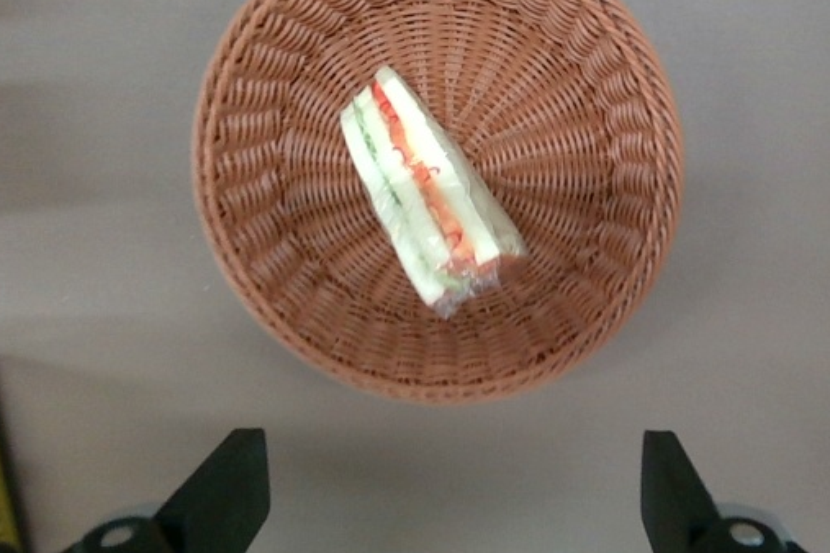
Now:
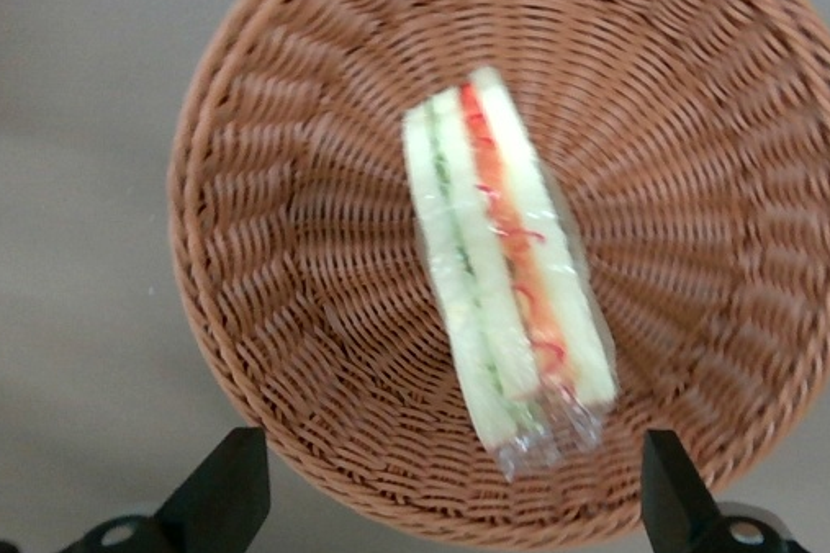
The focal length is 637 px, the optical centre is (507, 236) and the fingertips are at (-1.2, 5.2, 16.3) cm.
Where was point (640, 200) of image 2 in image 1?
[521, 129]
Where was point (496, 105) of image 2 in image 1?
[395, 91]
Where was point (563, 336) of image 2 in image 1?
[460, 224]
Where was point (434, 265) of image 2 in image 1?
[377, 206]
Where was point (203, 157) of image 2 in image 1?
[214, 180]
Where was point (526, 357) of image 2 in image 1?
[441, 244]
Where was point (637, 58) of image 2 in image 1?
[490, 30]
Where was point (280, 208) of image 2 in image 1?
[277, 203]
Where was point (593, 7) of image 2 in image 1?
[449, 3]
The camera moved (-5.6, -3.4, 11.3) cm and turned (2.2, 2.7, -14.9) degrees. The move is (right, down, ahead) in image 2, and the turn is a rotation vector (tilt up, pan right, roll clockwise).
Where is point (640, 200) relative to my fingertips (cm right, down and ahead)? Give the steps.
In image 1: (521, 129)
Lens distortion: small
Corrected for the turn = (521, 129) rotated by (-2.2, -2.7, 14.9) degrees = (515, 157)
Parallax in x = 515 - 640 = -125 px
Pixels from centre = 515 - 507 = 8 px
Depth = (focal length · move right - pixels from centre · move ahead) / parallax = (637 · (-5.6) - 8 · 11.3) / (-125) = (-3567.2 - 90.4) / (-125) = -3657.6 / (-125) = 29.3 cm
Right of the camera = (x - centre x) · depth / focal length = (640 - 507) · 29.3 / 637 = 6.1 cm
Down from the camera = (y - centre y) · depth / focal length = (200 - 236) · 29.3 / 637 = -1.7 cm
Offset = (right, down, depth) - fingertips = (6.1, -1.7, 29.3) - (-1.2, 5.2, 16.3) = (7.3, -6.9, 13.0) cm
Would closing now pinch that exact spot? no
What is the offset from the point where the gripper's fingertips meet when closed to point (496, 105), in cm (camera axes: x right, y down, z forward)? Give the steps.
In image 1: (395, 91)
Lens distortion: small
Corrected for the turn = (395, 91) rotated by (-2.2, -2.7, 14.9) degrees = (403, 88)
Parallax in x = 403 - 496 = -93 px
Pixels from centre = 403 - 507 = -104 px
Depth = (focal length · move right - pixels from centre · move ahead) / parallax = (637 · (-5.6) - (-104) · 11.3) / (-93) = (-3567.2 - (-1175.2)) / (-93) = -2392 / (-93) = 25.7 cm
Right of the camera = (x - centre x) · depth / focal length = (496 - 507) · 25.7 / 637 = -0.4 cm
Down from the camera = (y - centre y) · depth / focal length = (105 - 236) · 25.7 / 637 = -5.3 cm
Offset = (right, down, depth) - fingertips = (-0.4, -5.3, 25.7) - (-1.2, 5.2, 16.3) = (0.8, -10.5, 9.4) cm
Would closing now pinch that exact spot? no
